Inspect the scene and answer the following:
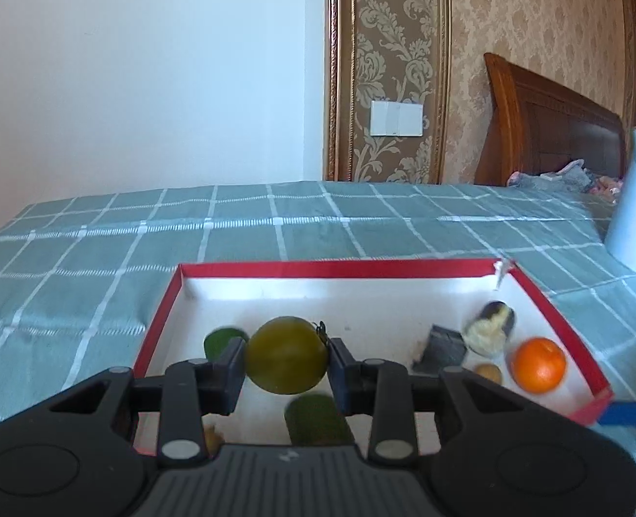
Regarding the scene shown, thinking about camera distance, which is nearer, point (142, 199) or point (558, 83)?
point (142, 199)

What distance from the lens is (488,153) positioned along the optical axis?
1.112 metres

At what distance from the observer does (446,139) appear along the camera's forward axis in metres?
1.072

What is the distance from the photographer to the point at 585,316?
0.313 meters

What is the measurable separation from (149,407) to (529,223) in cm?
61.3

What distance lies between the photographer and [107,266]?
0.356 metres

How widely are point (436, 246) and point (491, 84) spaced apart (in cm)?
96.7

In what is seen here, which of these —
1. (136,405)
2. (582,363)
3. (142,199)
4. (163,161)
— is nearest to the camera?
(136,405)

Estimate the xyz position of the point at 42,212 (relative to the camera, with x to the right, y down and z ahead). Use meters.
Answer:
(-0.472, -0.080, 0.491)

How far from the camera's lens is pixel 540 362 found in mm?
215

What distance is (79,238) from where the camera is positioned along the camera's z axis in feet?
1.344

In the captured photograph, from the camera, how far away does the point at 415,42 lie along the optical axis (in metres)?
0.818

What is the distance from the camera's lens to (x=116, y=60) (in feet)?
1.990

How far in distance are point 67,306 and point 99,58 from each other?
0.607 m

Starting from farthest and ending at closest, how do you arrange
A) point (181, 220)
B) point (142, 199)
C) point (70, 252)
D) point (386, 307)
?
1. point (142, 199)
2. point (181, 220)
3. point (70, 252)
4. point (386, 307)

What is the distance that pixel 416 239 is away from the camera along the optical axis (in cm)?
45.6

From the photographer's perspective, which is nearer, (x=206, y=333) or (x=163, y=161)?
(x=206, y=333)

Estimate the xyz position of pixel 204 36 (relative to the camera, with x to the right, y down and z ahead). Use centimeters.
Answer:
(-24.3, -49.6, 67.1)

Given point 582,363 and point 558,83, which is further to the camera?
point 558,83

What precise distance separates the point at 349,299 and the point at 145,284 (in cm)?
19.8

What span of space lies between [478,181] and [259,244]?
1034 mm

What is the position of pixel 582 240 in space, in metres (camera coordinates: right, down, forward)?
(0.456, -0.030, 0.502)

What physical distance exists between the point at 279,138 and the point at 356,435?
2.570 ft
